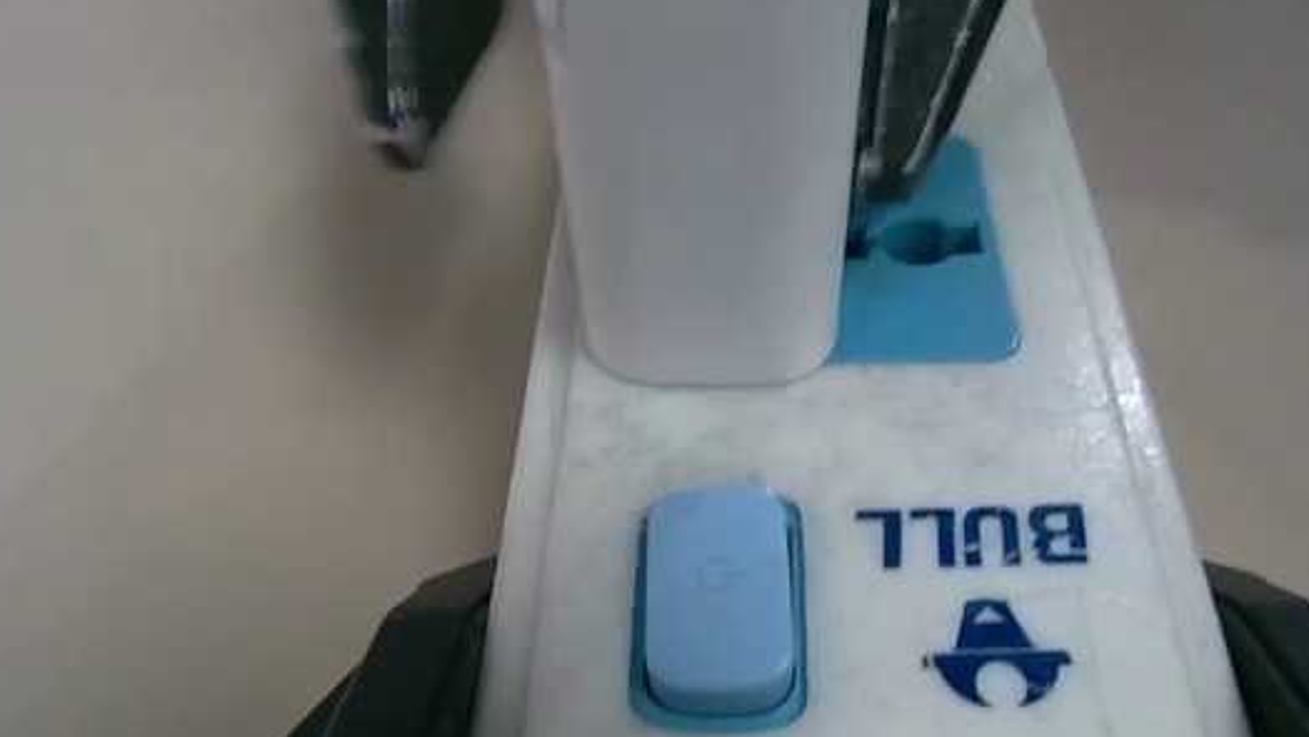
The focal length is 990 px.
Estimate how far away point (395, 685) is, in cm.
7.1
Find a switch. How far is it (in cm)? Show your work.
Location: (718, 605)
Edge pixels: (718, 485), (718, 728)
Apparent size = 728 - 485 = 243 px
Physical size: about 1.9 cm
Depth = focal length * physical size / apparent size = 990 * 1.9 / 243 = 7.7 cm
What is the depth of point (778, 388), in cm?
8.9
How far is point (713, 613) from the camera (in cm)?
7.3
